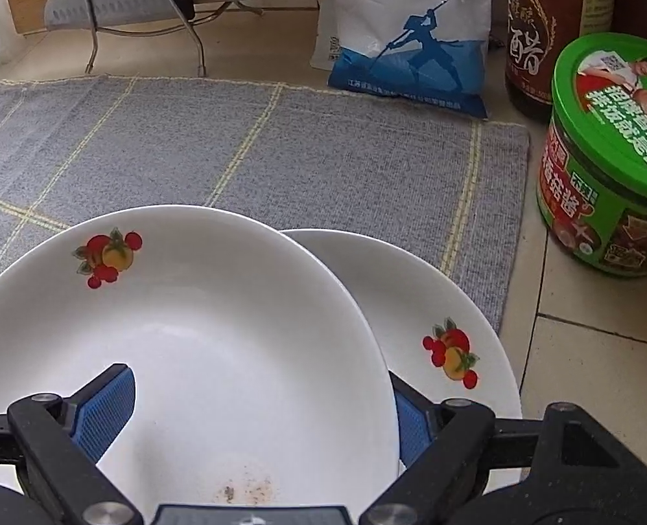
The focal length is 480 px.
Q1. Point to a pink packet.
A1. Pink packet not found.

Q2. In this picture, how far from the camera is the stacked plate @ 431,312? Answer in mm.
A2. Roughly 193 mm.

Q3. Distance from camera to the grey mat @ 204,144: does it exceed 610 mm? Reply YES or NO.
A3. NO.

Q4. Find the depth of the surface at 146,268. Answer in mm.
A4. Roughly 164 mm.

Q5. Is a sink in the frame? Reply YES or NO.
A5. NO.

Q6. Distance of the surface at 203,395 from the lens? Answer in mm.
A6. Roughly 150 mm.

